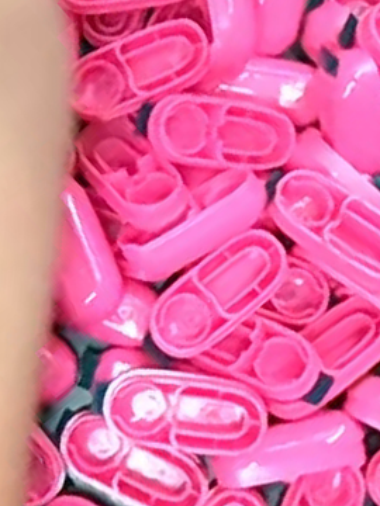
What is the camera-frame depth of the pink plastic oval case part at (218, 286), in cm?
19.9
